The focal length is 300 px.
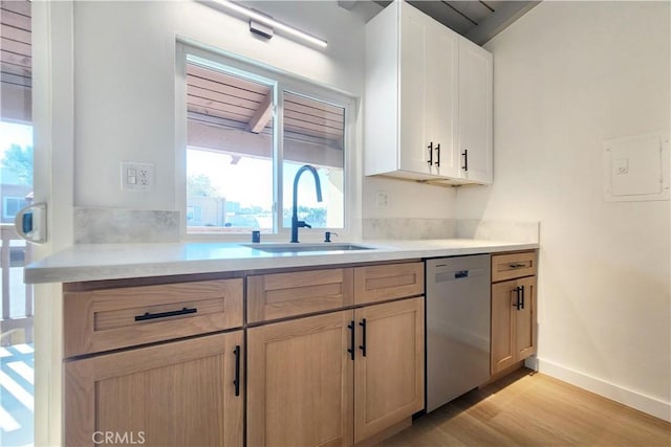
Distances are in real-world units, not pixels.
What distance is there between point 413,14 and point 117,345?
2215 mm

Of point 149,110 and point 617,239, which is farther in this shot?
point 617,239

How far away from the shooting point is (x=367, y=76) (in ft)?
6.84

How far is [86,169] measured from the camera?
4.20ft

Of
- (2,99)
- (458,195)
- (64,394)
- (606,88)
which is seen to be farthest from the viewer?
(458,195)

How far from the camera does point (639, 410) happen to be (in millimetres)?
1673

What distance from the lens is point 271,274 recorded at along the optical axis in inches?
40.9

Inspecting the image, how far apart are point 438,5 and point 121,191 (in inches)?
92.3

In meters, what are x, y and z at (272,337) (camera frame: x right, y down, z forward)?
(-0.22, 0.39, 1.04)

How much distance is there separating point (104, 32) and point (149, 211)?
0.78 m

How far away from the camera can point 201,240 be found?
1.56 meters

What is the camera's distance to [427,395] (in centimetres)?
147

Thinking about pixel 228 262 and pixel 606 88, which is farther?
pixel 606 88

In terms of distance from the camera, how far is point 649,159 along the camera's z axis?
1.64m

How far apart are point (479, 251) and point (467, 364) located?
61cm

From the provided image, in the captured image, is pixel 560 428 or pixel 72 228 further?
pixel 560 428

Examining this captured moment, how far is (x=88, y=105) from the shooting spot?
1.28 metres

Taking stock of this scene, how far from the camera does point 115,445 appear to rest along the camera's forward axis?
812 mm

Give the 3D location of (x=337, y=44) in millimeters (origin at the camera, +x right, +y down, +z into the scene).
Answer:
(10, -1160, 1972)

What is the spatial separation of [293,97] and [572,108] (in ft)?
5.90

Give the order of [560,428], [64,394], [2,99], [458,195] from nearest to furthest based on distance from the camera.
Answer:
[64,394]
[2,99]
[560,428]
[458,195]

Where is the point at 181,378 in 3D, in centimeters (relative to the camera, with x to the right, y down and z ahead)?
(-45, 45, 89)

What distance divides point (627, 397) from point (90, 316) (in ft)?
8.45
